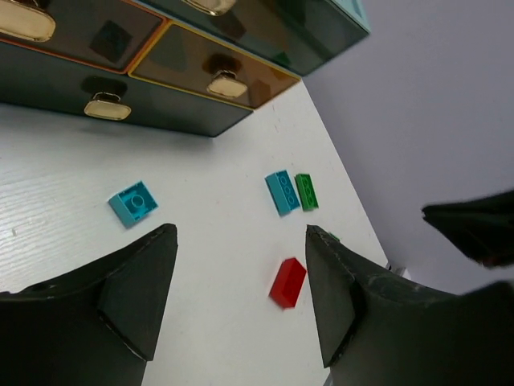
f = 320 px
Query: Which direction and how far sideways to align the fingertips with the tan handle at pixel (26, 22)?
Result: 128mm left
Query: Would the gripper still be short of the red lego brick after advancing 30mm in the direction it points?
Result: yes
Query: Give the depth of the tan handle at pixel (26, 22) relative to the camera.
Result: roughly 183mm
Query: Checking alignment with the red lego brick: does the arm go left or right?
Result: right
